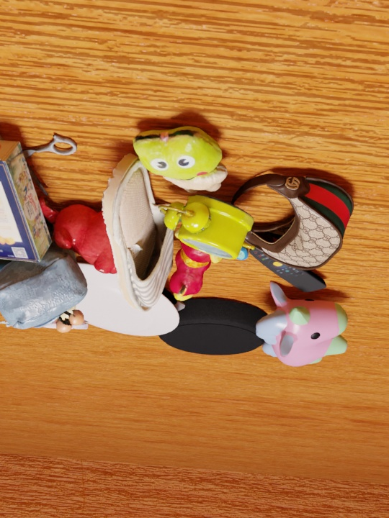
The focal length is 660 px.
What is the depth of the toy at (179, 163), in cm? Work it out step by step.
Edges: (135, 153), (222, 153)
Actual size across the line of sight ≈ 9.4 cm
Size in the image = 222 − 135 = 87 px
Depth = focal length × actual size ÷ size in the image = 660 × 9.4 ÷ 87 = 71.3 cm
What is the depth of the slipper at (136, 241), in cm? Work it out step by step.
Edges: (122, 158), (155, 303)
Actual size across the line of sight ≈ 18.2 cm
Size in the image = √((155 − 122)² + (303 − 158)²) = 149 px
Depth = focal length × actual size ÷ size in the image = 660 × 18.2 ÷ 149 = 80.6 cm
